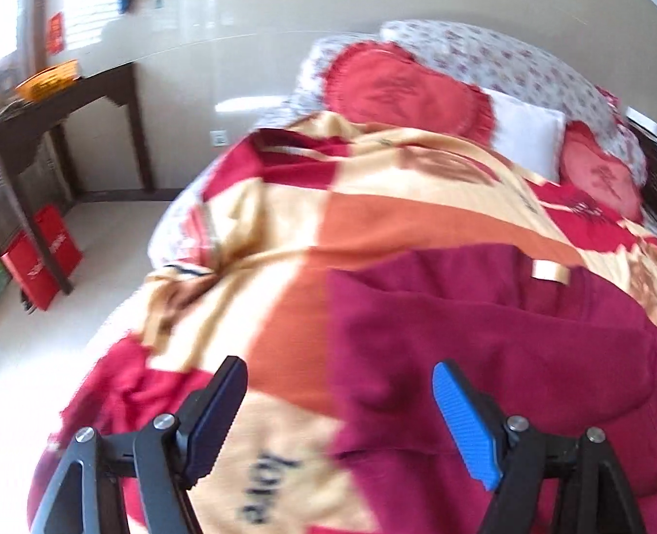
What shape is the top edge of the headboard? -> The top edge of the headboard is a rounded, curved arch.
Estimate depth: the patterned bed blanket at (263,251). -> From the viewpoint of this photo, the patterned bed blanket at (263,251) is 0.292 metres away.
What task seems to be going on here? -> Folding clothing on a bed
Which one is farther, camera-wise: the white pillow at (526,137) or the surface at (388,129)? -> Out of the white pillow at (526,137) and the surface at (388,129), the one further from the camera is the white pillow at (526,137).
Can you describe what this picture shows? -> Two dark gripper fingers, one with a blue pad, reach over a bed where a maroon garment lies on a colorful patterned blanket, with pillows at the head and a dark table off to the left.
